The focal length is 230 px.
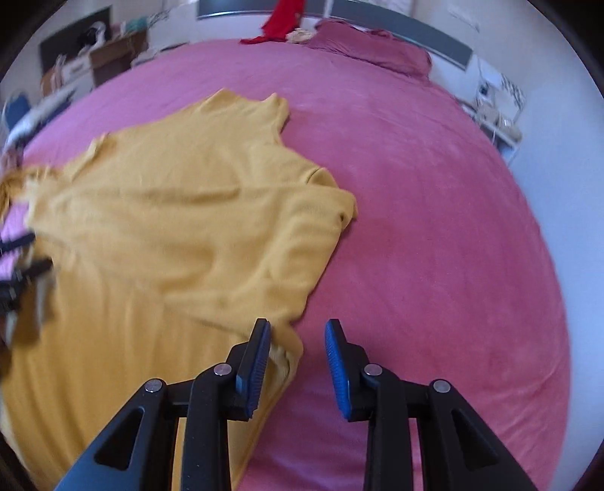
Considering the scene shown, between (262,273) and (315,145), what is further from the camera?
(315,145)

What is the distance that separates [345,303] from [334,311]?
0.010m

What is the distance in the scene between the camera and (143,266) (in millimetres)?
148

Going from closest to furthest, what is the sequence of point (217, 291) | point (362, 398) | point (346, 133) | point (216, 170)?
point (362, 398), point (217, 291), point (216, 170), point (346, 133)

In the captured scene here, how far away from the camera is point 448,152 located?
0.303 m

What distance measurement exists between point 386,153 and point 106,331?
345 mm

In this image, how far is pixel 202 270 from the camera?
15.6 cm

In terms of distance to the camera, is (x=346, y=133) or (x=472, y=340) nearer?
(x=472, y=340)

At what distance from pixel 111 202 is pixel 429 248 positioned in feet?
1.029

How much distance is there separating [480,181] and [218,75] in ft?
1.833

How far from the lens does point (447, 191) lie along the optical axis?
247 millimetres

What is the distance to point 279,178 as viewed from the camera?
0.195 m

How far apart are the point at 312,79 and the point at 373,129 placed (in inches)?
8.96

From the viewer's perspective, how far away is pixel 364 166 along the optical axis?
0.792ft

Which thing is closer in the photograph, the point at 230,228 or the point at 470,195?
the point at 230,228

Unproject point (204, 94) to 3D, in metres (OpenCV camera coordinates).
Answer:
(-0.164, -0.299, 0.307)

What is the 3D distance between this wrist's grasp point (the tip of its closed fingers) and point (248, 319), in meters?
0.033

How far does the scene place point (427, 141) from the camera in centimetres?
30.6

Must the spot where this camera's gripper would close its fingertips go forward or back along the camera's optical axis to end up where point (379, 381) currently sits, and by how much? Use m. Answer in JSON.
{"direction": "back", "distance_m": 0.060}

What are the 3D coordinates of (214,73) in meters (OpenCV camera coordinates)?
(-0.191, -0.436, 0.377)

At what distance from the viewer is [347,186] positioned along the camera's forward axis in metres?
0.221

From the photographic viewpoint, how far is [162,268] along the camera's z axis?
15.0 cm

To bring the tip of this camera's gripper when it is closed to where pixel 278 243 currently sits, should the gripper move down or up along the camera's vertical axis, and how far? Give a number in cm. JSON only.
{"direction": "up", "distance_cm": 5.2}

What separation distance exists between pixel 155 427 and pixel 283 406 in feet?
0.311

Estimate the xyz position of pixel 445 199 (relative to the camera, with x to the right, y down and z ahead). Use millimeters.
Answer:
(180, -80, 238)

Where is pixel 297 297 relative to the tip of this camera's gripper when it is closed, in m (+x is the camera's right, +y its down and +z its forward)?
(-0.002, -0.015, 0.026)

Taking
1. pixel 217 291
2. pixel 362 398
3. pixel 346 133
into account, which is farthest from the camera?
pixel 346 133
